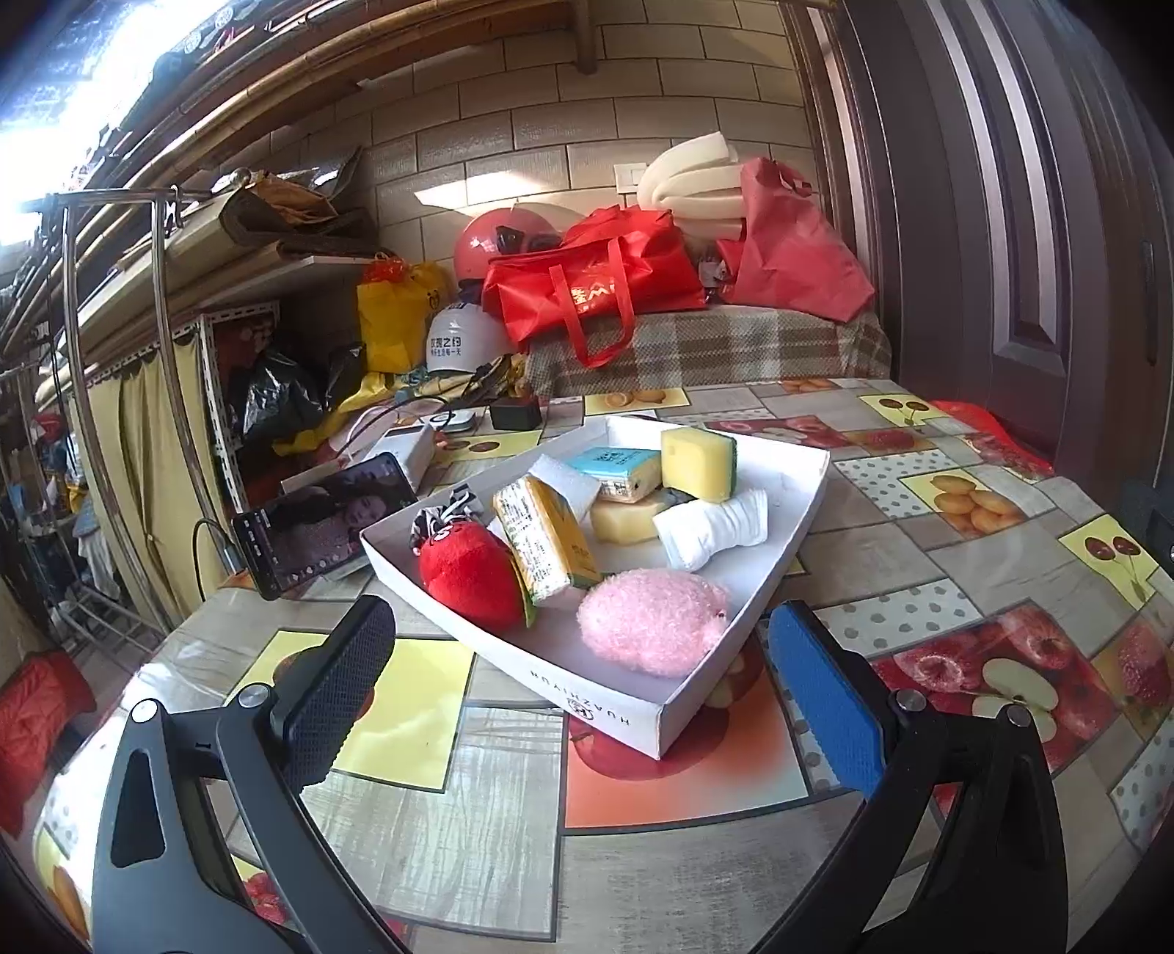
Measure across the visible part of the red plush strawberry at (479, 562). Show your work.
True span ≈ 4.9 cm
Opposite edges: (429, 594), (508, 545)
Span in pixels = √((508 − 429)² + (594 − 545)²) = 93 px
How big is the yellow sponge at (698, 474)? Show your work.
True span ≈ 4.6 cm
Opposite edges: (698, 429), (698, 499)
Span in pixels = 499 − 429 = 70 px
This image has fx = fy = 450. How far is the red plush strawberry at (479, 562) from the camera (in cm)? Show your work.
Distance from the camera = focal length × true span ÷ span in pixels = 450 × 4.9 ÷ 93 = 23.7 cm
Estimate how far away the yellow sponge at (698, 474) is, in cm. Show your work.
Distance from the camera = focal length × true span ÷ span in pixels = 450 × 4.6 ÷ 70 = 29.6 cm
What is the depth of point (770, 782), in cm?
14.6
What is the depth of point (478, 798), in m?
0.155
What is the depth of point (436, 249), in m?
1.059
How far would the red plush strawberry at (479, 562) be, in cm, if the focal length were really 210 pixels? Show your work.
Distance from the camera = focal length × true span ÷ span in pixels = 210 × 4.9 ÷ 93 = 11.1 cm
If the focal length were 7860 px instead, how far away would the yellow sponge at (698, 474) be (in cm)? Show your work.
Distance from the camera = focal length × true span ÷ span in pixels = 7860 × 4.6 ÷ 70 = 516.5 cm
